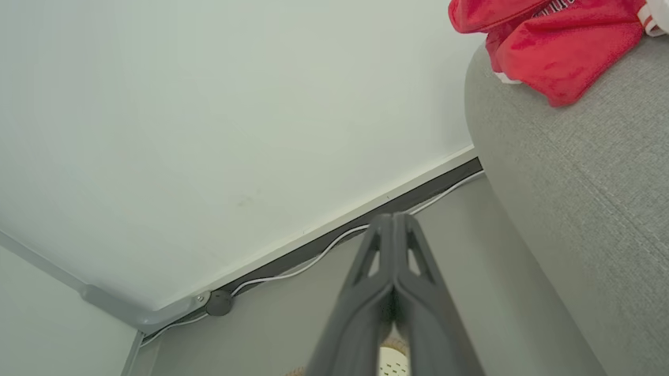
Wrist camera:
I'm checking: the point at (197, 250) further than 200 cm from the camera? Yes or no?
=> No
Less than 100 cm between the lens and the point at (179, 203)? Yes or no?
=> Yes
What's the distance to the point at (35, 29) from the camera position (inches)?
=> 21.5
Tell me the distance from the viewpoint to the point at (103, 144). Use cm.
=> 64.7
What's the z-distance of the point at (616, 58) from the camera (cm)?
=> 23.5
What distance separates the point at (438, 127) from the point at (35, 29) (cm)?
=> 58.4
